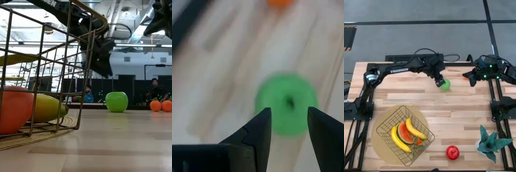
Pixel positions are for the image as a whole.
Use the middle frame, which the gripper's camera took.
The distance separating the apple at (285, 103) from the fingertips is 6.3 centimetres.
